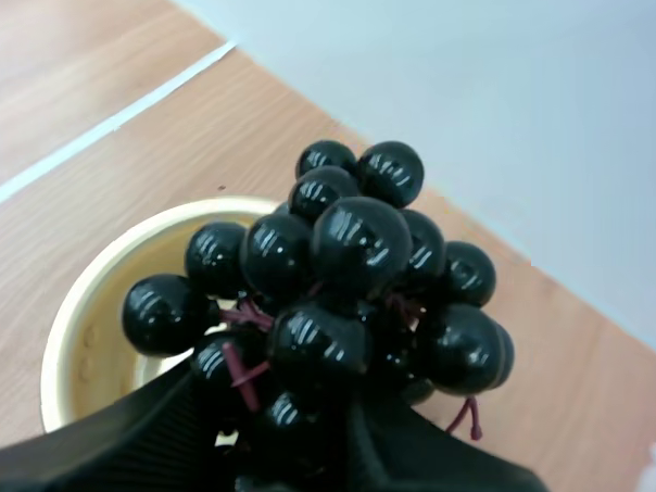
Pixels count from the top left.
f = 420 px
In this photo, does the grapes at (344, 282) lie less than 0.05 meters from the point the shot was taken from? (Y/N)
N
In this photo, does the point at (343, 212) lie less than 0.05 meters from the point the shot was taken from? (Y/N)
N
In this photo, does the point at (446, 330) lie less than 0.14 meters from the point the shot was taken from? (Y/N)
Y
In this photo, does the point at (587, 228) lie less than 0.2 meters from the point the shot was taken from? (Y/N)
N
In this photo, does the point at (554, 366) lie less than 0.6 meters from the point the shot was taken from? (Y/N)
Y
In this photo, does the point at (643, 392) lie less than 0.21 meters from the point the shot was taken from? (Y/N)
N
